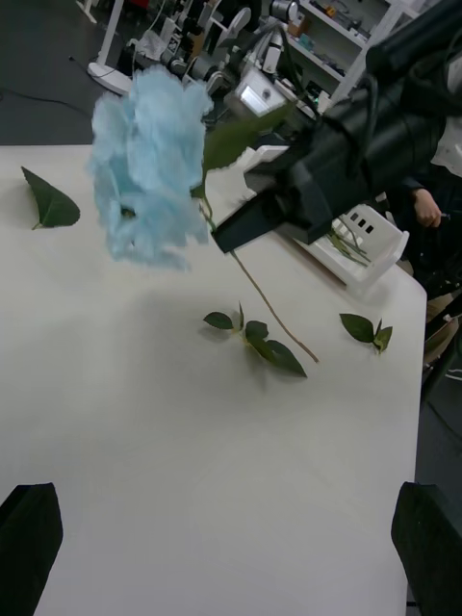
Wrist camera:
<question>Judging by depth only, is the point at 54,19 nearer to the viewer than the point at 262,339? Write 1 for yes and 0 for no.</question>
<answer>0</answer>
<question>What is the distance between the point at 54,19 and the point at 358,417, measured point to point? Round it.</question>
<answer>4.71 meters</answer>
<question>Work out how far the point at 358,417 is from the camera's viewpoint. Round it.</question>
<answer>0.52 meters</answer>
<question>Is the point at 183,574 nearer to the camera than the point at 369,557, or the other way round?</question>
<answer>the point at 183,574</answer>
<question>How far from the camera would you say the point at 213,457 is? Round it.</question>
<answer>0.36 meters</answer>
